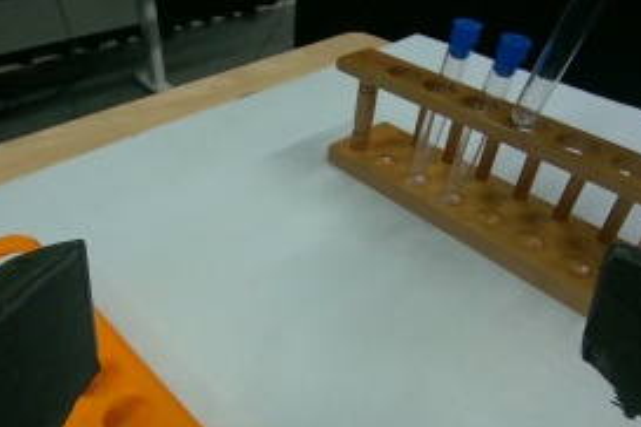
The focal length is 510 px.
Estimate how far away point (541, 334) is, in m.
0.28
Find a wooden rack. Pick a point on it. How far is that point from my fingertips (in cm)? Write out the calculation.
Where the fingertips would meet: pixel (334, 276), depth: about 11.4 cm
Wooden rack: pixel (527, 233), depth: about 32.9 cm
Forward = object depth - fingertip depth = 32.9 - 11.4 = 21.5 cm
Right of the fingertips: about 14.3 cm
Down from the fingertips: about -1.4 cm
Total distance = sqrt(forward^2 + right^2 + down^2) = sqrt(21.5^2 + 14.3^2 + (-1.4)^2) = 25.9 cm
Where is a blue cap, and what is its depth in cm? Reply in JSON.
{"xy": [513, 43], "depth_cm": 27.8}
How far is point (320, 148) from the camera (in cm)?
42.7
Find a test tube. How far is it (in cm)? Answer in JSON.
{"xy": [466, 31], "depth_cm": 29.8}
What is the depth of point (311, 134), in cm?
44.4
